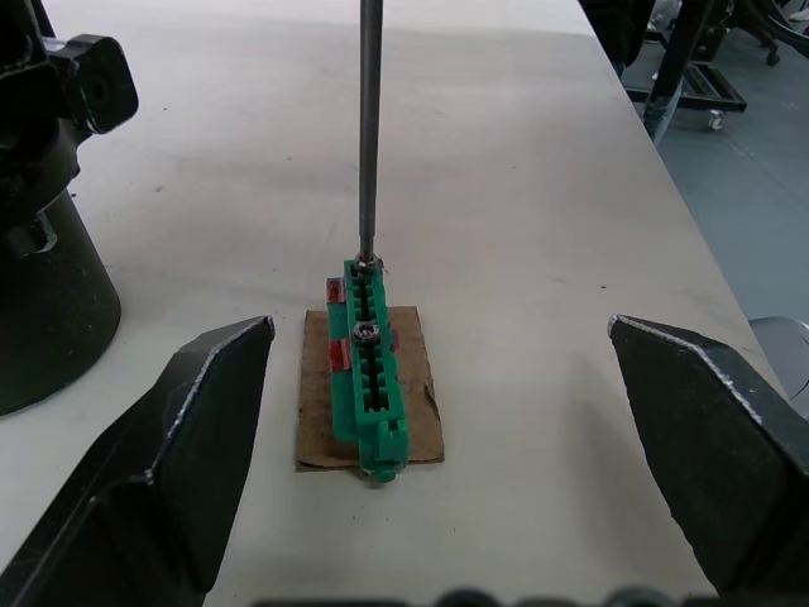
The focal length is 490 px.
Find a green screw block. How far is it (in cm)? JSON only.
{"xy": [369, 420], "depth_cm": 8.2}
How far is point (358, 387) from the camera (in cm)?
8.7
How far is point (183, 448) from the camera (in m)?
0.062
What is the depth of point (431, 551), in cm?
8.1
